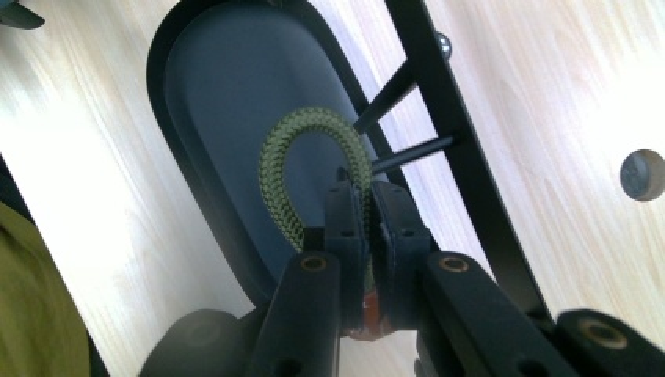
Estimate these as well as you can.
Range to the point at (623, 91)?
The point at (623, 91) sits about 31.8 centimetres away.

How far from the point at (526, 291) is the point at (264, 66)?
Roughly 26.2 centimetres.

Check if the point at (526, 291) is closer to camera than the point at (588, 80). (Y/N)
Y

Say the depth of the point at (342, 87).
Roughly 29.6 centimetres.

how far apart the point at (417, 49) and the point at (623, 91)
31.9 centimetres

